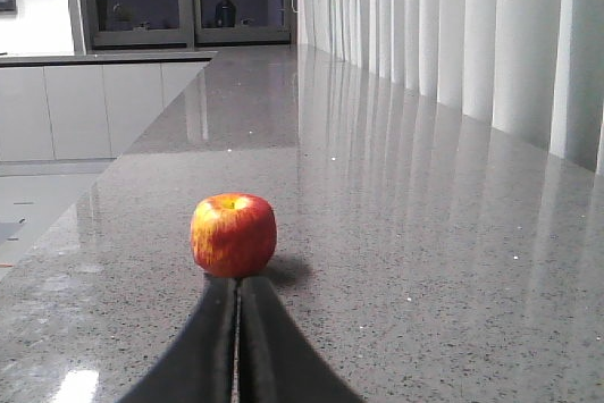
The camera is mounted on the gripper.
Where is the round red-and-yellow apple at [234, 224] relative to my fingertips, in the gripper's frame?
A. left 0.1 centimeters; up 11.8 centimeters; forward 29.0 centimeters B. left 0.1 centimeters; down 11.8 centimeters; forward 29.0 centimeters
B

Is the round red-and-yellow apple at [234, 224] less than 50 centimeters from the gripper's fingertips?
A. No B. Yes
B

